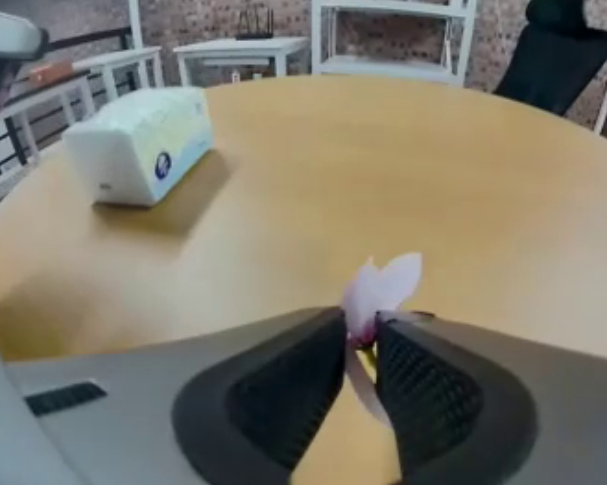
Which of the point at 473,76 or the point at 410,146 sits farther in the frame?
the point at 473,76

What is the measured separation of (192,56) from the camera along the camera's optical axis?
156.5 centimetres

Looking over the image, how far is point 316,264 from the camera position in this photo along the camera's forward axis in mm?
206

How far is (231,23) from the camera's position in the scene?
2.057 m

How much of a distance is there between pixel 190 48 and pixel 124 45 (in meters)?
1.617

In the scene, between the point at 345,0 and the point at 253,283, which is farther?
the point at 345,0

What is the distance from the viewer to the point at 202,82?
256.3 centimetres

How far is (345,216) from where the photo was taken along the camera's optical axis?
0.241m

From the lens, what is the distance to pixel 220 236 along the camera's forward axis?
236 mm

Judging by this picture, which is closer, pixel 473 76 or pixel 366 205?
pixel 366 205

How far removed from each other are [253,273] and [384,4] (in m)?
1.748

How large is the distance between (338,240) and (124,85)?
363.6 cm

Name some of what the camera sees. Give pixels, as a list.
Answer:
- small pale pink scrap (380, 294)

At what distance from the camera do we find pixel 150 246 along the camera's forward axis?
234mm

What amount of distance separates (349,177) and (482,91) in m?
2.369

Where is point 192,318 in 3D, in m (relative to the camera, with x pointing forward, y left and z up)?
(0.183, 0.071, -0.050)

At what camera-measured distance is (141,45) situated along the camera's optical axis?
2.393 m

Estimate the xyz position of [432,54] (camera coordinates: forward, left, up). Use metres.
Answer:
(1.714, -0.995, 1.471)
